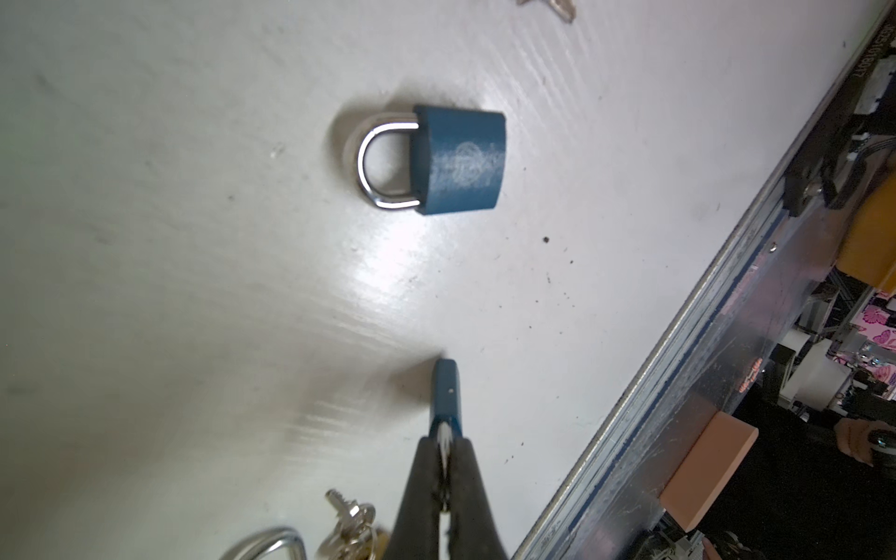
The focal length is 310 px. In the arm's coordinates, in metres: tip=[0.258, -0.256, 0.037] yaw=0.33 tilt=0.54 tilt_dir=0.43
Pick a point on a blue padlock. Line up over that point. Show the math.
Blue padlock: pixel (458, 138)
Going straight down, the gripper lands at: (405, 398)
Offset right in the image: about 0.013 m
Offset up in the image: about 0.083 m
Image right, in the arm's axes = (cos(yaw), sin(yaw)) = (cos(0.33), sin(0.33)) = (0.946, 0.324)
Image up, in the arm's axes = (-sin(yaw), cos(yaw)) = (-0.324, 0.946)
Move = offset right * image right + offset up * image up = 0.013 * (0.946, 0.324) + 0.083 * (-0.324, 0.946) = (-0.015, 0.083) m
Target = tip + move = (0.258, -0.256) + (-0.015, 0.083) = (0.243, -0.173) m
Length of the move = sqrt((-0.015)^2 + 0.083^2) = 0.084 m
Lined up before the move (within 0.02 m)? 0.084 >= 0.02, so no
